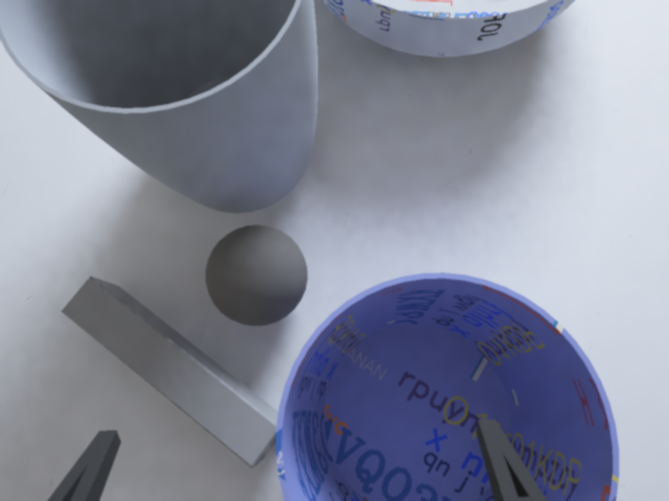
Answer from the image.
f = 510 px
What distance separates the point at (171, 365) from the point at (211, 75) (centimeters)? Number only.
13
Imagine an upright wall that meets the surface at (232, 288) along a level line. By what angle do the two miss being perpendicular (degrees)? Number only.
29
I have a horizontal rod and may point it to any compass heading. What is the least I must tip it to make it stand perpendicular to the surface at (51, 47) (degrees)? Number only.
1
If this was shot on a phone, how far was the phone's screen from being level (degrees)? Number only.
14
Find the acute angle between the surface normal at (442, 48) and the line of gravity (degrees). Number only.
74
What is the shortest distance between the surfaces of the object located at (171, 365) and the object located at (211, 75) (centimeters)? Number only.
5
